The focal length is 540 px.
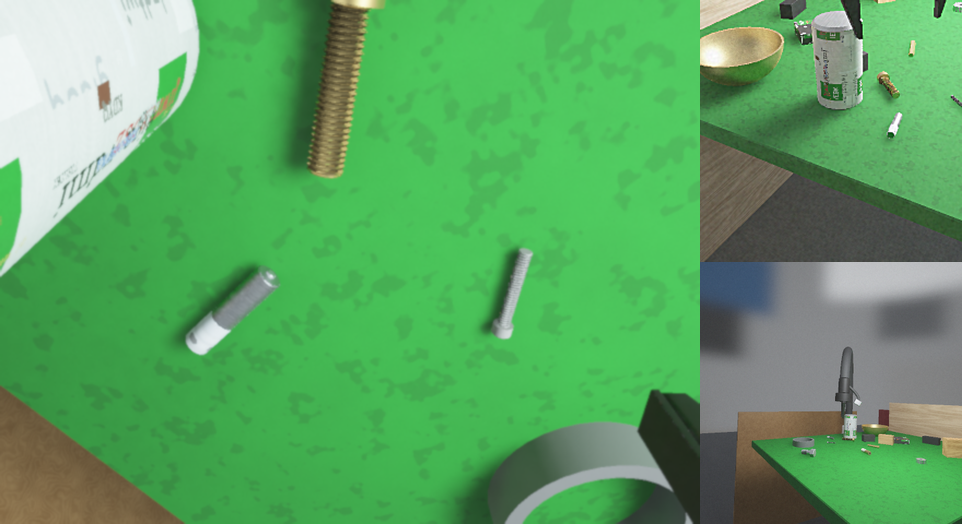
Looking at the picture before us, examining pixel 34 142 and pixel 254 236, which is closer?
pixel 34 142

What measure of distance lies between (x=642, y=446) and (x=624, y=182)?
0.403ft

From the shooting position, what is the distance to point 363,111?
6.82 inches

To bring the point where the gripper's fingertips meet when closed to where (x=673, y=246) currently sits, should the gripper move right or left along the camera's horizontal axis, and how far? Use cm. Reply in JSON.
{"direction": "right", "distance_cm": 12.8}

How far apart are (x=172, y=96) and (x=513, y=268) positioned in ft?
0.427

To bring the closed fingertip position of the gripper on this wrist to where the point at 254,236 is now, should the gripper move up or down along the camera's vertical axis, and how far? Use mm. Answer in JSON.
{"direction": "up", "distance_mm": 33}

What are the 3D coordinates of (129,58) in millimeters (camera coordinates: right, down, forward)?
(-43, -40, 106)

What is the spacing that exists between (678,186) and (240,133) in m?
0.152

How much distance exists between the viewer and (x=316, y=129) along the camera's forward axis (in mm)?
164

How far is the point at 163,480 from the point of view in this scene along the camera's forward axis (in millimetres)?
259

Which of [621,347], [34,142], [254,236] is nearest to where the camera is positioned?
[34,142]

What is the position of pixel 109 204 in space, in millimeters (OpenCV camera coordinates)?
(-84, -20, 188)

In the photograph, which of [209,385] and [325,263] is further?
[209,385]

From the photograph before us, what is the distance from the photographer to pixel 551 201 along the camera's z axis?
190 millimetres

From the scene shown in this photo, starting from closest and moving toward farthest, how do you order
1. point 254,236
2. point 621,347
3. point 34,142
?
point 34,142 → point 254,236 → point 621,347

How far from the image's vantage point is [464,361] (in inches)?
8.89

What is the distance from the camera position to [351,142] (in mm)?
178

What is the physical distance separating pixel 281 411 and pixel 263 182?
10.8 centimetres

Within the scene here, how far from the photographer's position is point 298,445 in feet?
0.816

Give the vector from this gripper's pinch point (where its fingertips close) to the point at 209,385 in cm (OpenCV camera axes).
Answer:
(-5.2, 2.9, 14.4)

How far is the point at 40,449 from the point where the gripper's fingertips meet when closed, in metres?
0.616

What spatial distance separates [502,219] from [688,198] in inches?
2.57

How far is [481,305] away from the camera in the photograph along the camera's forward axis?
8.34 inches

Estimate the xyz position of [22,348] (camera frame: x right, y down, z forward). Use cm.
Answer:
(-13.3, 3.5, 21.8)

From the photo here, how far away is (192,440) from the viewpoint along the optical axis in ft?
0.808

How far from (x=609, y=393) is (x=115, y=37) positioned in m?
0.230
